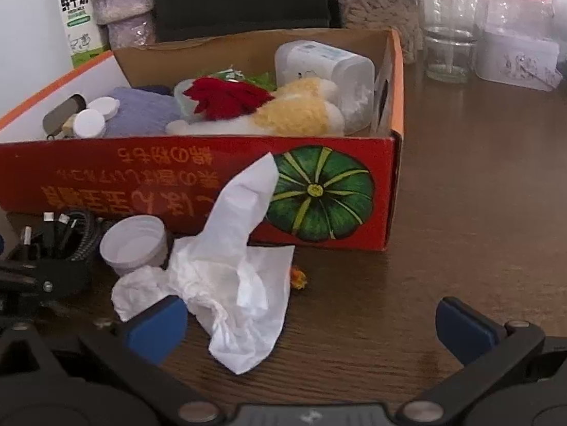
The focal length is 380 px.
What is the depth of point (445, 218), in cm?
22.7
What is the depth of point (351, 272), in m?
0.199
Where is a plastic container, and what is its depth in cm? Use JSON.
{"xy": [327, 68], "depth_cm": 27.8}
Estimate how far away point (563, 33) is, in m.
0.413
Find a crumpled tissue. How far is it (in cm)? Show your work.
Position in the image: (235, 275)
Endpoints: (195, 235), (280, 332)
Size in the image = √((280 − 195)² + (332 − 235)²) = 129 px
Real size ≈ 5.8 cm
Distance = focal length × real size ÷ size in the image = 380 × 5.8 ÷ 129 = 17.1 cm
